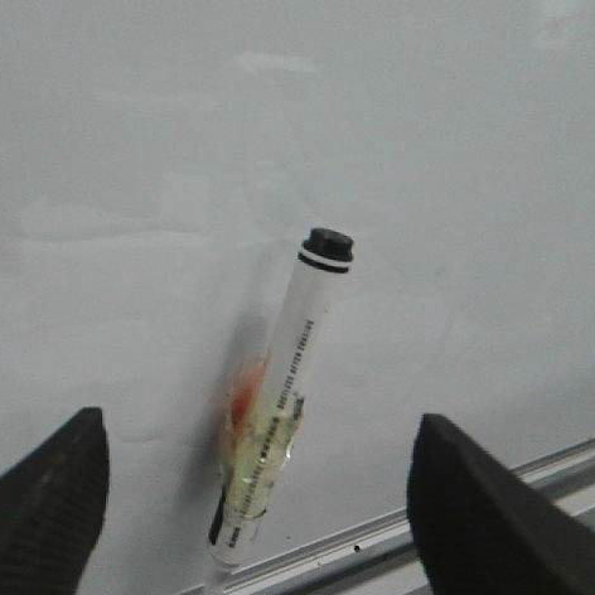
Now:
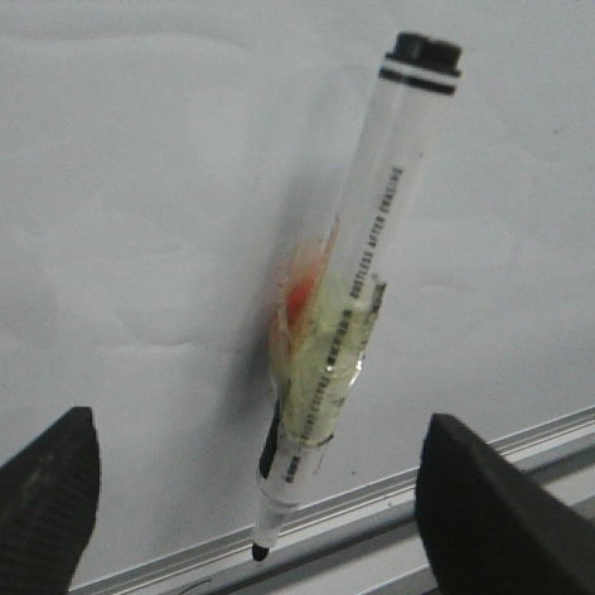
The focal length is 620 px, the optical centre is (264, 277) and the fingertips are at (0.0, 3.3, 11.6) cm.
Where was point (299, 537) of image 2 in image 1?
[239, 594]
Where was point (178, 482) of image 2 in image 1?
[143, 549]
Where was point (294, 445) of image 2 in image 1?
[235, 518]
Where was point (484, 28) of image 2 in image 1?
[378, 209]
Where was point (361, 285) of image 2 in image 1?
[285, 400]
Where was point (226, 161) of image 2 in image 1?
[188, 310]
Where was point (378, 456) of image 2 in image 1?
[309, 523]
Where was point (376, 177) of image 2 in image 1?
[295, 325]
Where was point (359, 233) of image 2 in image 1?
[284, 363]
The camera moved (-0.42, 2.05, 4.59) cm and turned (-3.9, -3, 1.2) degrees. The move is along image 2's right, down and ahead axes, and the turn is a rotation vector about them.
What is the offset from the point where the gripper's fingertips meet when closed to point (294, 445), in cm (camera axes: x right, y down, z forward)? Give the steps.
Match in image 1: (235, 518)
Lens distortion: small
Corrected for the turn = (235, 518) rotated by (3.9, 3, -1.2) degrees = (272, 471)
Parallax in y = 471 − 445 = 26 px
Pixels from centre = 471 − 277 = 194 px
Depth = (focal length × move down − pixels from centre × move ahead) / parallax = (620 × 2.05 − 194 × 4.59) / 26 = (1271 − 890.46) / 26 = 380.54 / 26 = 14.6 cm
Right of the camera = (x − centre x) × depth / focal length = (294 − 264) × 14.6 / 620 = 0.7 cm
Down from the camera = (y − centre y) × depth / focal length = (445 − 277) × 14.6 / 620 = 4.0 cm
Offset = (right, down, depth) − fingertips = (0.7, 4.0, 14.6) − (0.0, 3.3, 11.6) = (0.7, 0.7, 3.0) cm
Between the fingers? no
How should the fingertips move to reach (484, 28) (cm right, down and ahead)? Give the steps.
Match in image 1: (378, 209)
Lens distortion: small
Corrected for the turn = (378, 209) rotated by (3.9, 3, -1.2) degrees = (411, 162)
Parallax in y = 162 − 28 = 134 px
Pixels from centre = 162 − 277 = -115 px
Depth = (focal length × move down − pixels from centre × move ahead) / parallax = (620 × 2.05 − (-115) × 4.59) / 134 = (1271 − (-527.85)) / 134 = 1798.85 / 134 = 13.4 cm
Right of the camera = (x − centre x) × depth / focal length = (484 − 264) × 13.4 / 620 = 4.8 cm
Down from the camera = (y − centre y) × depth / focal length = (28 − 277) × 13.4 / 620 = -5.4 cm
Offset = (right, down, depth) − fingertips = (4.8, -5.4, 13.4) − (0.0, 3.3, 11.6) = (4.8, -8.7, 1.8) cm
Between the fingers? no
